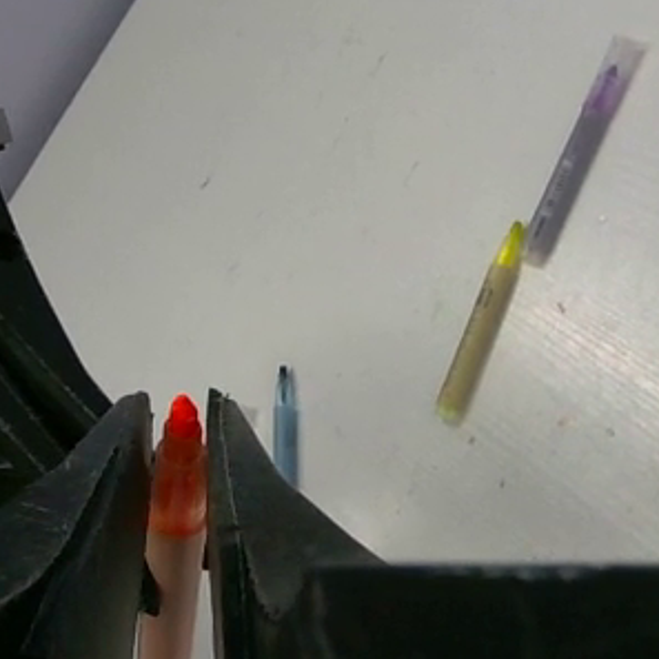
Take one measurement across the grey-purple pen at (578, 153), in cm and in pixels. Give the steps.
Actual size: about 12.3 cm
Endpoints: (528, 262), (631, 41)
Size in pixels = sqrt((631 - 528)^2 + (262 - 41)^2) = 244 px
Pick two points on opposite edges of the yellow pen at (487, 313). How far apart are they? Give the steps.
Actual size: about 10.6 cm
Endpoints: (445, 421), (523, 225)
Size in pixels = sqrt((523 - 445)^2 + (421 - 225)^2) = 211 px
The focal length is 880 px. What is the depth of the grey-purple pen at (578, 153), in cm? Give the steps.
Depth = focal length * actual size / size in pixels = 880 * 12.3 / 244 = 44.4 cm
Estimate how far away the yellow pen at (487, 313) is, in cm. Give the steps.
Depth = focal length * actual size / size in pixels = 880 * 10.6 / 211 = 44.2 cm
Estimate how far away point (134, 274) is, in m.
0.64
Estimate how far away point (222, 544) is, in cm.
8.8
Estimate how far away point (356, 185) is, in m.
0.52
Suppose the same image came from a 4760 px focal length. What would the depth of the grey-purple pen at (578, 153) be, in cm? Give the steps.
Depth = focal length * actual size / size in pixels = 4760 * 12.3 / 244 = 240.0 cm
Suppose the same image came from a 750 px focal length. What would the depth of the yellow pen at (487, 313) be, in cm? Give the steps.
Depth = focal length * actual size / size in pixels = 750 * 10.6 / 211 = 37.7 cm
